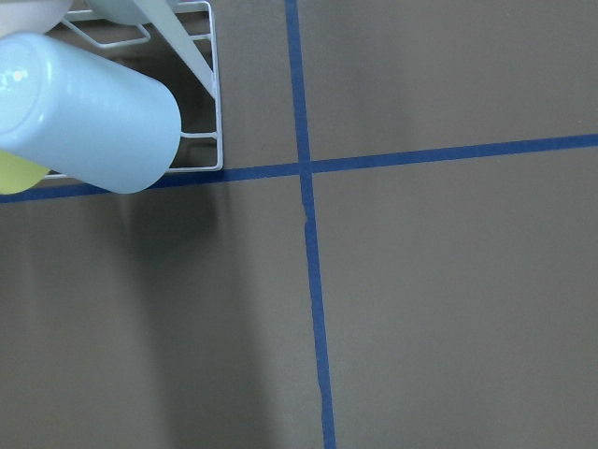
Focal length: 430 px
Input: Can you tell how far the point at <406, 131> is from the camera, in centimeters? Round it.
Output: The camera is 35 centimetres from the point at <406, 131>.
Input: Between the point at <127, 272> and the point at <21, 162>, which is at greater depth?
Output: Probably the point at <127, 272>.
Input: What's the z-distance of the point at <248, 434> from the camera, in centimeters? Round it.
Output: Depth: 36 centimetres.
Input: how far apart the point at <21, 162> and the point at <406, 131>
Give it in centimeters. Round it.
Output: Somewhere around 27 centimetres.
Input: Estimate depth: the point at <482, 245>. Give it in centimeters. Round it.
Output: Approximately 35 centimetres.
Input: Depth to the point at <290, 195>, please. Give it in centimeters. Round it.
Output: It's roughly 35 centimetres from the lens.
